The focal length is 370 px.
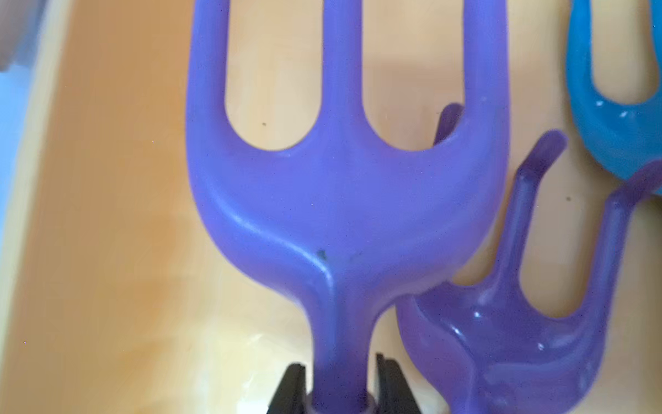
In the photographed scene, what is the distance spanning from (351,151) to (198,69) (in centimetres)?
4.0

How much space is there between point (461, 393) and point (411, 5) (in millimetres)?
141

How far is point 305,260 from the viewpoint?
2.91 inches

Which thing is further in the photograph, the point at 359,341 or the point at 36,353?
the point at 36,353

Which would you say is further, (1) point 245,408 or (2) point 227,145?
(1) point 245,408

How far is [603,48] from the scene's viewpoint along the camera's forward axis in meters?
0.133

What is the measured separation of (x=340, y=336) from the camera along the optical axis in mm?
74

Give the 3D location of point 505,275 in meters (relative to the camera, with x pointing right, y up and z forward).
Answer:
(0.063, -0.023, 0.134)

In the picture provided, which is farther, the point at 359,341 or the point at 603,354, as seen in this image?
the point at 603,354

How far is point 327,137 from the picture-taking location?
0.080m

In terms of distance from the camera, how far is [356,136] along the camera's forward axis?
0.080 m

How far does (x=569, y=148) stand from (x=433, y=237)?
9.5 cm

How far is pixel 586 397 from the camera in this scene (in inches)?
5.29

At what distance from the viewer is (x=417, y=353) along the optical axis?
0.457 feet

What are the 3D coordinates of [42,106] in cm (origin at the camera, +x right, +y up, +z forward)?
(-8.1, 2.7, 10.7)

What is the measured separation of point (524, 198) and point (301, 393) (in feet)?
0.328

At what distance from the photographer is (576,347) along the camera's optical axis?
0.424ft

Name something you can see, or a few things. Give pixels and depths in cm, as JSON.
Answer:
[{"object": "purple rake", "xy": [343, 194], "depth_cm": 7.7}]
